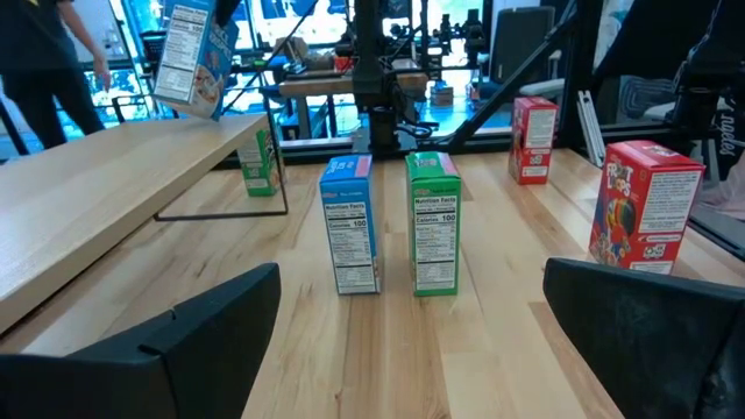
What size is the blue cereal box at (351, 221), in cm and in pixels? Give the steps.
Actual size ~ 14.0 cm
Edge pixels: (343, 156), (360, 292)
Size in pixels = sqrt((360 - 343)**2 + (292 - 156)**2) = 137 px
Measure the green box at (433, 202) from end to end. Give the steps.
Actual size ~ 14.3 cm
Edge pixels: (432, 152), (437, 295)
Size in pixels = sqrt((437 - 432)**2 + (295 - 152)**2) = 143 px
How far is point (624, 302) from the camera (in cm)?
7.6
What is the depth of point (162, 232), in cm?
56.1
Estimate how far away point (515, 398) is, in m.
0.28
